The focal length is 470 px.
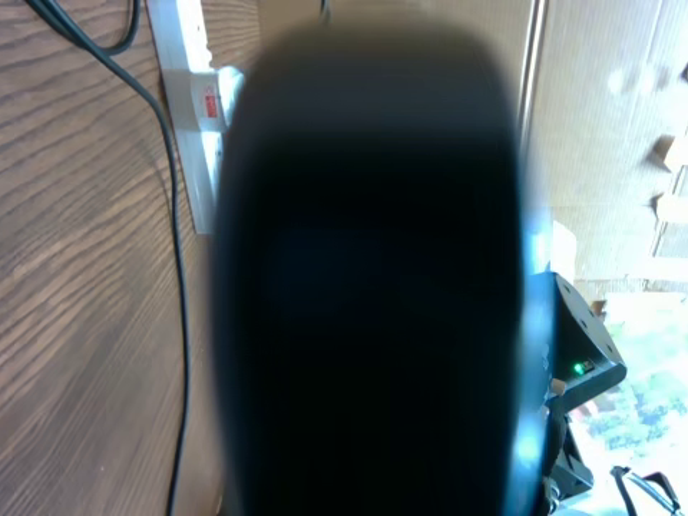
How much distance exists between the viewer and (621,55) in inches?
29.00

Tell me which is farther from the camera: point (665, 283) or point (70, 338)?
point (665, 283)

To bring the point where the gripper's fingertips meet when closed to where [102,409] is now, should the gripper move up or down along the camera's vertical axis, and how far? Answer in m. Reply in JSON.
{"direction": "down", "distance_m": 0.059}

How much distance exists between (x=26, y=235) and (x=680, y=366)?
1303 millimetres

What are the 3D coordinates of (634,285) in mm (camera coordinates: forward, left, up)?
(959, -630, -61)

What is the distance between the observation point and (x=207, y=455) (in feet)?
1.542

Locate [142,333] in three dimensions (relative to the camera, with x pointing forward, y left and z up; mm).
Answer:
(350, 145, -55)

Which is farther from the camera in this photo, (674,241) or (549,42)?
(674,241)

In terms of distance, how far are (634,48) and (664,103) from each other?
0.394ft

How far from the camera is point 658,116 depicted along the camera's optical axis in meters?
0.781

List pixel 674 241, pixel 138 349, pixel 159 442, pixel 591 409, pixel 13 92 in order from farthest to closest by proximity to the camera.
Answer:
pixel 591 409 → pixel 674 241 → pixel 159 442 → pixel 138 349 → pixel 13 92

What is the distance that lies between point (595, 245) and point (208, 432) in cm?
81.1

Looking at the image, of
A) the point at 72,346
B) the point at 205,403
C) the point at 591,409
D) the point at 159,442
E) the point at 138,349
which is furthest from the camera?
the point at 591,409

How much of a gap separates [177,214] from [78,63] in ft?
0.485

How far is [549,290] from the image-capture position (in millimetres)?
244

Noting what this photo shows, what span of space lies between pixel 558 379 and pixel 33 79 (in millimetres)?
312

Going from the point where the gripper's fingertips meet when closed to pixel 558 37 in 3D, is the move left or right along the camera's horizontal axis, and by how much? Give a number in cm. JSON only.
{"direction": "right", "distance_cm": 34.3}

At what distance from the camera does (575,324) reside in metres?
0.231

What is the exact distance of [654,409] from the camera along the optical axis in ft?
3.705

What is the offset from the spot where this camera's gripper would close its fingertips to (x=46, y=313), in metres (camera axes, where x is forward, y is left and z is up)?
(0.155, 0.159, 0.006)

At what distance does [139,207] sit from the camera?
1.141 feet

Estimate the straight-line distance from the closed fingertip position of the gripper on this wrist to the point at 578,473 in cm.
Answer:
25.0

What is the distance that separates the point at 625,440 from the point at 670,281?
50.5cm

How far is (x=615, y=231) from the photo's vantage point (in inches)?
35.31

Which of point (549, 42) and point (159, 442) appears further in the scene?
point (549, 42)

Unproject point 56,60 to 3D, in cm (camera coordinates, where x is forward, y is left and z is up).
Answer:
(26.0, 15.2, 10.5)

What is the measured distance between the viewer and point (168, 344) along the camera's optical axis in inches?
15.36
